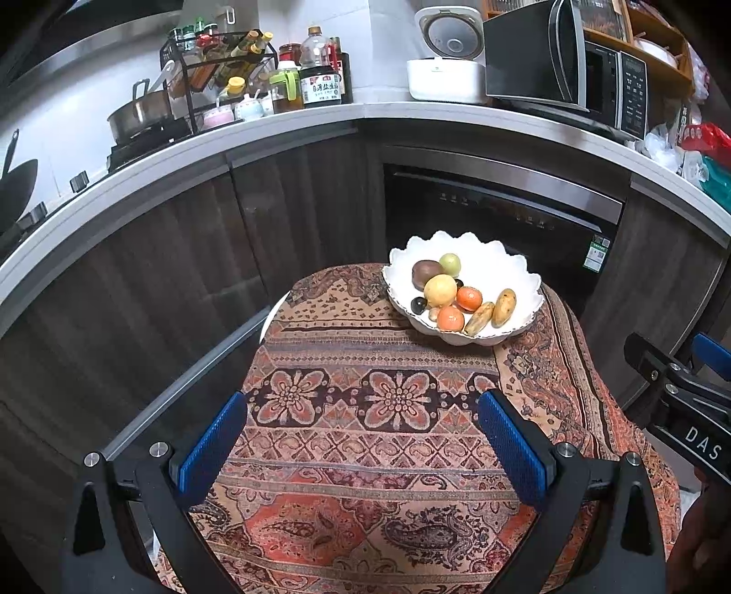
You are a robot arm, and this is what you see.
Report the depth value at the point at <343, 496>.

27.2 cm

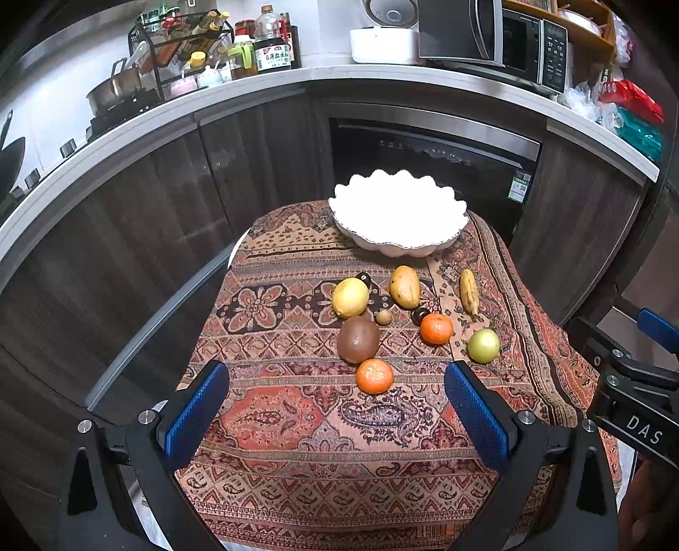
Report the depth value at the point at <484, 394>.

8.0 cm

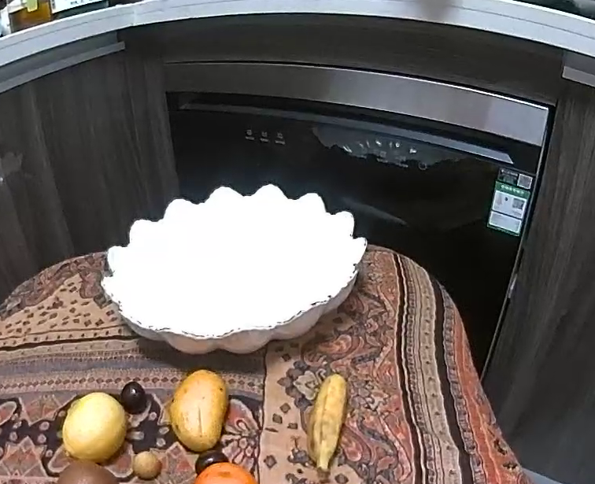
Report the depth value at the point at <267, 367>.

45.7 cm

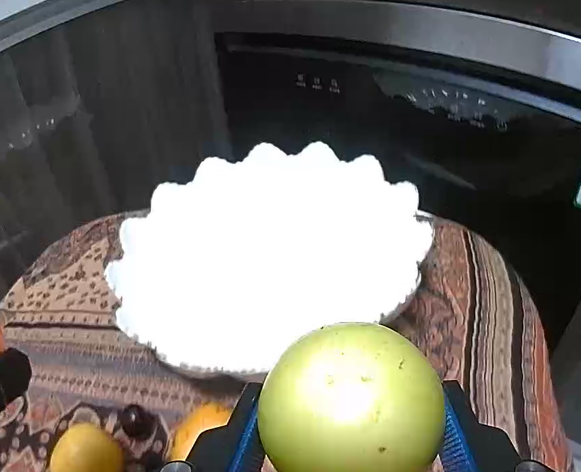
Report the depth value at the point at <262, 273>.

41.2 cm

